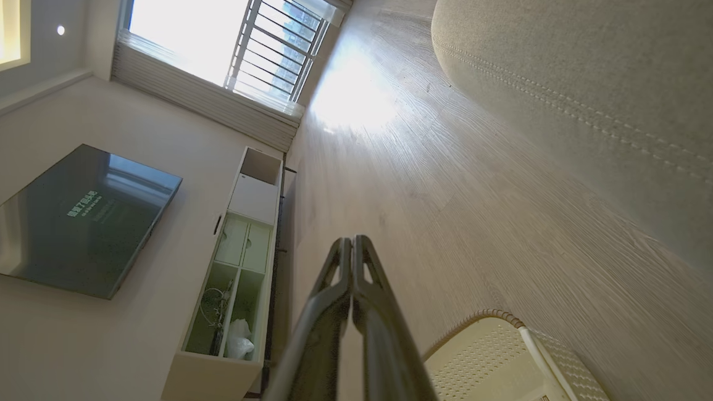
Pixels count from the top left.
- For the cabinet at column 233, row 270 and the spot at column 349, row 68, whose distance to the camera is larger?
= spot at column 349, row 68
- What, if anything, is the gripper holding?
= The gripper is not holding anything.
- What's the camera depth reading for the dark screen at column 73, row 221? [cm] Roughly is fine. Number only.
= 163
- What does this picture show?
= A tilted view of a bright living room shows a gripper in front, a wall-mounted TV, a low cabinet, a window, and part of a grey upholstered piece of furniture on a wood-look floor.
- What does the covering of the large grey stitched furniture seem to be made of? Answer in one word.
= Fabric
